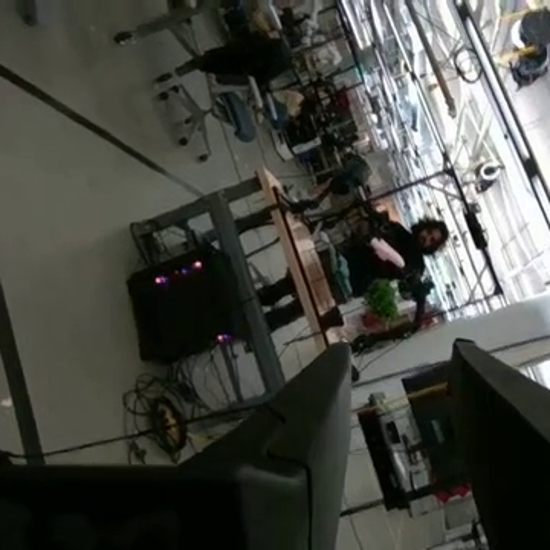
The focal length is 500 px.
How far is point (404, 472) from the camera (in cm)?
243.8
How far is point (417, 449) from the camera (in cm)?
245.1
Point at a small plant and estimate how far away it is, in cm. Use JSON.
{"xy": [381, 295], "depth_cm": 264.2}
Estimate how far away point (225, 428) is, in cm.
267.5
